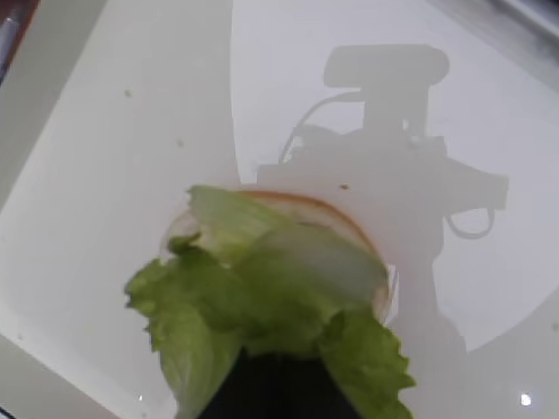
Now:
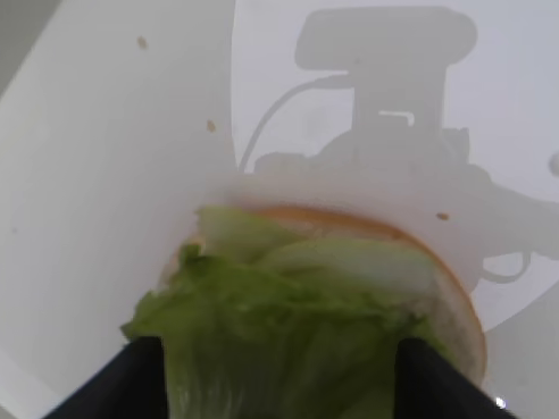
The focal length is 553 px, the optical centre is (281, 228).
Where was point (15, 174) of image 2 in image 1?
[51, 193]
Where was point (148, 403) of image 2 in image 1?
on the gripper
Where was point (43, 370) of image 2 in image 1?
[81, 339]
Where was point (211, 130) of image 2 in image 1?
[183, 146]
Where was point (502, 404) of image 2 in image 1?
[412, 321]
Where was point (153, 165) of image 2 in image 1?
[146, 175]
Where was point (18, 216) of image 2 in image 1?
[55, 223]
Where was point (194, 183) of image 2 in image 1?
[175, 184]
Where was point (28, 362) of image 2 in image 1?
[70, 334]
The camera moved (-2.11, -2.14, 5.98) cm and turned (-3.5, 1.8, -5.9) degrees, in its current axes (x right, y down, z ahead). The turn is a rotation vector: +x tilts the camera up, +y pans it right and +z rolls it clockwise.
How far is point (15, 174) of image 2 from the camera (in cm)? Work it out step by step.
Match in image 1: (51, 193)
Lens distortion: small
Corrected for the turn = (51, 193) rotated by (3.5, -1.8, 5.9) degrees = (35, 133)
Shift in y = 133 - 174 = -41 px
Pixels from centre = 133 - 228 = -95 px
Depth = (focal length * move down - pixels from centre * move ahead) / shift = (553 * (-2.14) - (-95) * 5.98) / (-41) = (-1183.42 - (-568.1)) / (-41) = -615.32 / (-41) = 15.0 cm
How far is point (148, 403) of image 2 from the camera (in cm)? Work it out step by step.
Match in image 1: it moves with the camera, so can't triangulate
Depth by eye: about 8.9 cm
